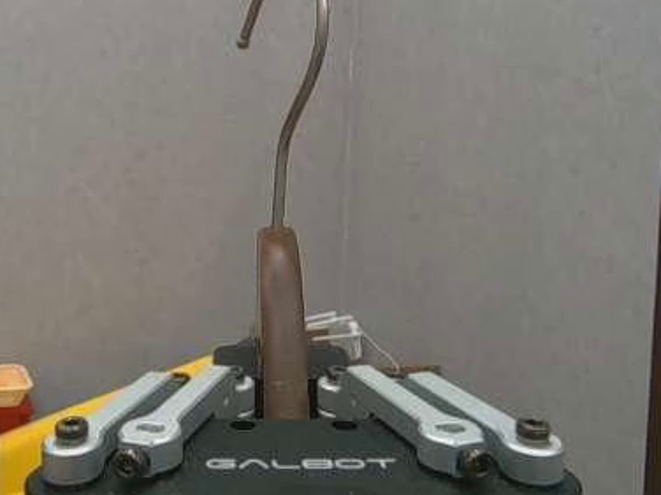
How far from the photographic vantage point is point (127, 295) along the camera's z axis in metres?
0.949

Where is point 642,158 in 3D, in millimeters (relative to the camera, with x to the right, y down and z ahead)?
(344, -101, 717)

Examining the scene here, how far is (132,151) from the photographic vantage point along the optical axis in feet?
3.013

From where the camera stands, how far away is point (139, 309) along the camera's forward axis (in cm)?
96.4

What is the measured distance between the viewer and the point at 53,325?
2.925 ft

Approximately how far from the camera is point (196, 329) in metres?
1.001

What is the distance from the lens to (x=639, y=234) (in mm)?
726

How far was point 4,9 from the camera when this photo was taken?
2.562ft

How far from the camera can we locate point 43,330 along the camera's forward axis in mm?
882

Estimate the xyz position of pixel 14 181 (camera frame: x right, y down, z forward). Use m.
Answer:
(-0.456, -0.094, 0.826)

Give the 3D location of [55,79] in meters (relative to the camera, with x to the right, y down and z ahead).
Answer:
(-0.403, -0.247, 0.835)

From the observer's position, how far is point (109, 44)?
2.844 ft
